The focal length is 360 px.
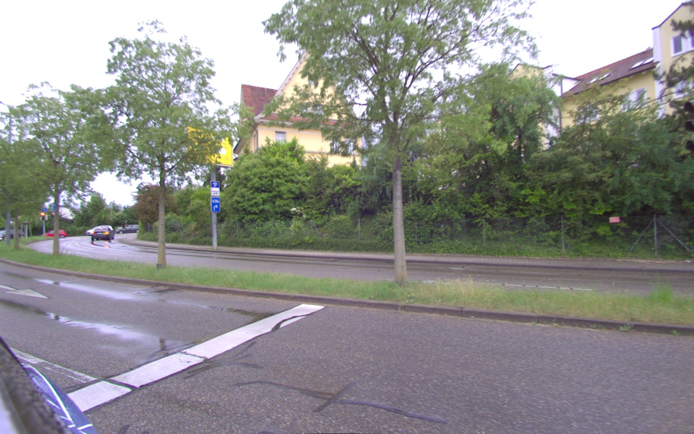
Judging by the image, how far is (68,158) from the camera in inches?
532

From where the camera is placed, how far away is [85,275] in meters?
11.1

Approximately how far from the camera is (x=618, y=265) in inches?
535

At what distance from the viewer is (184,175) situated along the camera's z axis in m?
10.2

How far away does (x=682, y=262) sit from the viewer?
42.8ft

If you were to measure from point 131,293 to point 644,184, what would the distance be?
17.0 meters

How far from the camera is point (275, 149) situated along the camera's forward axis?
2709 centimetres

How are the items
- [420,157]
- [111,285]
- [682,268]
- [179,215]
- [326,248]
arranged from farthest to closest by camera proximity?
[179,215] → [326,248] → [420,157] → [682,268] → [111,285]

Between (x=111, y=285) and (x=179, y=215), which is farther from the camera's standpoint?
(x=179, y=215)

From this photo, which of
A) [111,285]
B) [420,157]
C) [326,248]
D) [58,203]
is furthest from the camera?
[326,248]

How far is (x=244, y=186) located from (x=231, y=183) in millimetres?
1802

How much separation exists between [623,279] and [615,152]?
5.12 metres

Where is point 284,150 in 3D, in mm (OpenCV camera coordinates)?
(-4404, -4897, 27738)

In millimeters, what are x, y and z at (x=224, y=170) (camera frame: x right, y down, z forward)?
(-3454, -1292, 10614)

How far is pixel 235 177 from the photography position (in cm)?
2594

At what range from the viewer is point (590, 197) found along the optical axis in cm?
1397

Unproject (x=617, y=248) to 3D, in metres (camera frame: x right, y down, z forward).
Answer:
(11.00, 1.27, 14.41)

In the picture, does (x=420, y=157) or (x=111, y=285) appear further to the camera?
(x=420, y=157)

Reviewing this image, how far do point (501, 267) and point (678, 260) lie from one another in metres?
6.10

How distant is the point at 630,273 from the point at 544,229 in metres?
3.29

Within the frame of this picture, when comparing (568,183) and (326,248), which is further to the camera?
(326,248)

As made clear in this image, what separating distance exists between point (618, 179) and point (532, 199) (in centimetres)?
295

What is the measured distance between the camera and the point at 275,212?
23.5m
